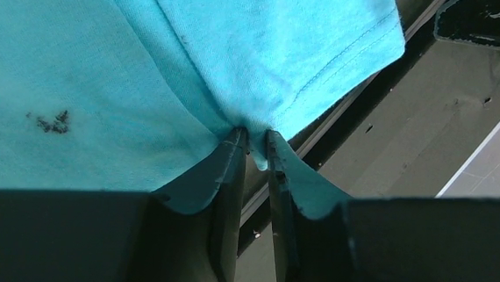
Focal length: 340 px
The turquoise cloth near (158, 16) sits 6.6 centimetres from the gripper's fingertips.
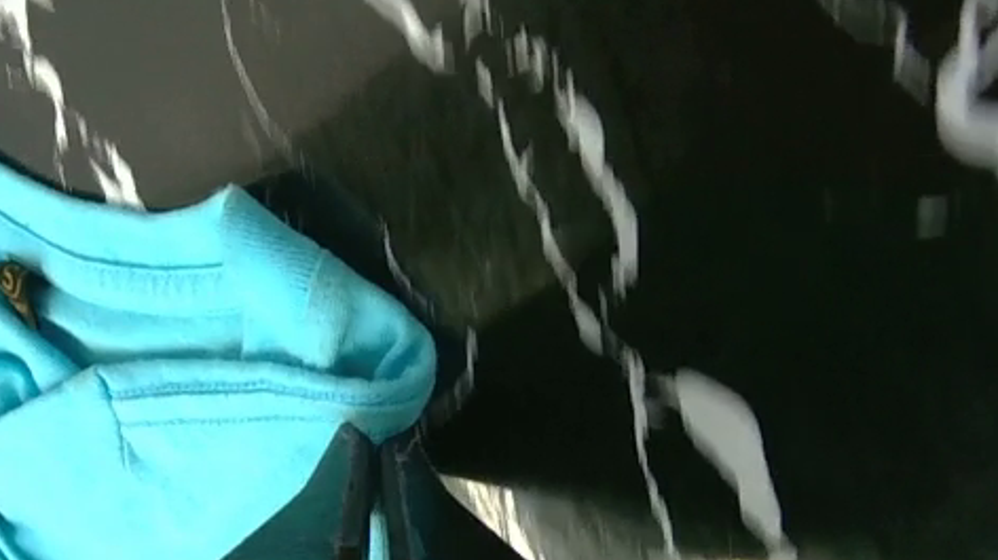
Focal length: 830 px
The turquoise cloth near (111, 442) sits 7.5 centimetres from the gripper's fingertips.
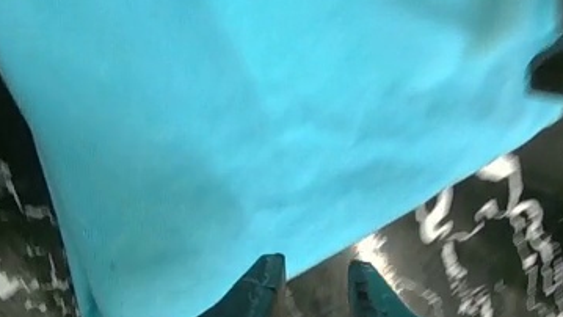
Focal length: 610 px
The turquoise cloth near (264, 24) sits 7.3 centimetres from the gripper's fingertips.
